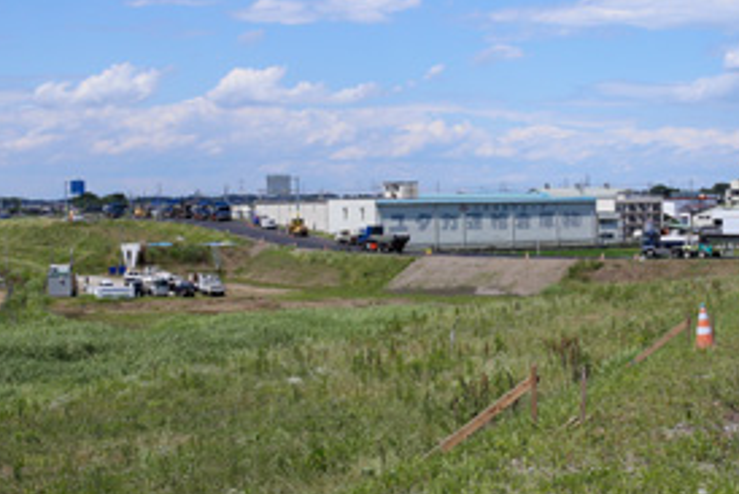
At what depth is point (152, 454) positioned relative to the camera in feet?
64.1

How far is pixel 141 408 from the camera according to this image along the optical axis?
25926 millimetres

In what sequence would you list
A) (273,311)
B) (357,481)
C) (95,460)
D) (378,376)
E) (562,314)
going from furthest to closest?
1. (273,311)
2. (562,314)
3. (378,376)
4. (95,460)
5. (357,481)

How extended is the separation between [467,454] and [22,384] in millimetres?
21597

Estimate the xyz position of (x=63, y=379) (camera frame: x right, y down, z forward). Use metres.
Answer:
(-7.81, 3.41, 33.90)

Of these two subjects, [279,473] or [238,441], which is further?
[238,441]

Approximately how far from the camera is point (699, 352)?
2084 cm

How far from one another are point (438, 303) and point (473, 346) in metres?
36.3

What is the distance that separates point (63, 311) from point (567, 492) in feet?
218

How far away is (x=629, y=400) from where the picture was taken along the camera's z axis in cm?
1585

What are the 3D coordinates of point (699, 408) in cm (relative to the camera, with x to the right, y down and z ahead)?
(389, 192, 1459)

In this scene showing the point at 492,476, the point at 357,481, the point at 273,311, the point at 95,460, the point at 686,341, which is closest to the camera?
the point at 492,476

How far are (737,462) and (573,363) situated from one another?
13977 millimetres

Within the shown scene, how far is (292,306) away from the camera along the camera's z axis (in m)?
72.1

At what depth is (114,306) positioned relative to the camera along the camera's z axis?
79.6 meters

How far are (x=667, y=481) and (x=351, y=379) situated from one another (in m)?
17.8

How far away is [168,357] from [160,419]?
571 inches

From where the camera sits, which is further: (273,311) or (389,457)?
(273,311)

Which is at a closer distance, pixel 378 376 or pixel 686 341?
pixel 686 341

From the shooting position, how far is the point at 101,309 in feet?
252

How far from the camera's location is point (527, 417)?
16294 mm

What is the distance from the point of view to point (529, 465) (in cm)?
1262

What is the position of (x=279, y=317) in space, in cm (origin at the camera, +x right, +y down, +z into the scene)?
(-388, 308, 5626)
